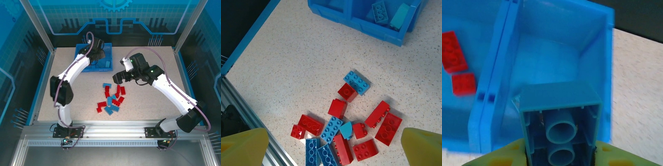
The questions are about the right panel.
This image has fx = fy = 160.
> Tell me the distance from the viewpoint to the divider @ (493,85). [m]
Around 0.183 m.
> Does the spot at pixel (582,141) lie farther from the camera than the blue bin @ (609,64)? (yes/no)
no
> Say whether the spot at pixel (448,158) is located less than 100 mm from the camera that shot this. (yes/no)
no
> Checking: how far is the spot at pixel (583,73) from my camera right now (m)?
0.300 m or so.
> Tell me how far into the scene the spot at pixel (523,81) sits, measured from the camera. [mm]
Maybe 304 mm.
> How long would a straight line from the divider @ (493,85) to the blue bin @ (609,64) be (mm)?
approx 154 mm
